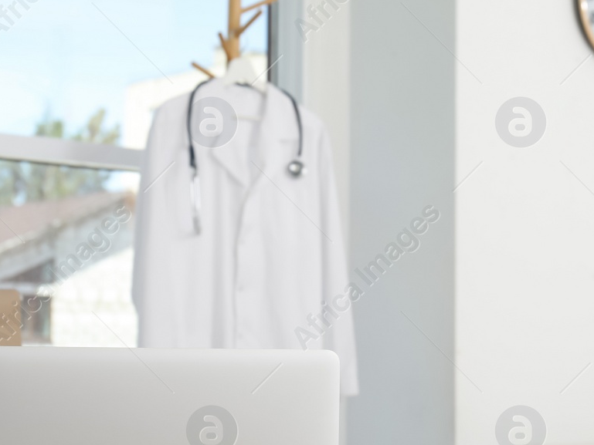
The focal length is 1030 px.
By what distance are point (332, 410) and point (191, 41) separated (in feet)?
7.45

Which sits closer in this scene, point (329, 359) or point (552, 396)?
point (329, 359)

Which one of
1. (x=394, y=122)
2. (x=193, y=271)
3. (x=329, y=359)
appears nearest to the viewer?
(x=329, y=359)

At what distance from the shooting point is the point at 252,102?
8.82 feet

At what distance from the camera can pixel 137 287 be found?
8.16 ft

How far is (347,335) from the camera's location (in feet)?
8.69

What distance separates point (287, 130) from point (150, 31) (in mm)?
535

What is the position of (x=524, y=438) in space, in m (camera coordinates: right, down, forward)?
(0.63, 0.60, 2.80)

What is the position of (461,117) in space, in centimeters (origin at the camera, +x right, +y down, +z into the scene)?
(44, -28, 276)

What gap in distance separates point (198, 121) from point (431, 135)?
0.66 metres

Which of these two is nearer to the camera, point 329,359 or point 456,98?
point 329,359

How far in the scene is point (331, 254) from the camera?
8.75 feet

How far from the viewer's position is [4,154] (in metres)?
2.64

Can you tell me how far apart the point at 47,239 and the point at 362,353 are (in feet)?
3.05

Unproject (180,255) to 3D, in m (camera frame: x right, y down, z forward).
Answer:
(-0.28, 0.08, 2.50)

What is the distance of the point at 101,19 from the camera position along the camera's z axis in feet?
9.28

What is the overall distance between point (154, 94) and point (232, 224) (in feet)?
1.71

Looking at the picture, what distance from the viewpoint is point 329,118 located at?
3098 mm

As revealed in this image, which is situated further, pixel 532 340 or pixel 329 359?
pixel 532 340

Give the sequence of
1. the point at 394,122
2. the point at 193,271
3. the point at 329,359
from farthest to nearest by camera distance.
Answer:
1. the point at 394,122
2. the point at 193,271
3. the point at 329,359

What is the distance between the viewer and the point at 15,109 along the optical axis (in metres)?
2.69

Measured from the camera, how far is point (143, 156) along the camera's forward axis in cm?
257

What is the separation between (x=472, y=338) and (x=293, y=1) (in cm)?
115
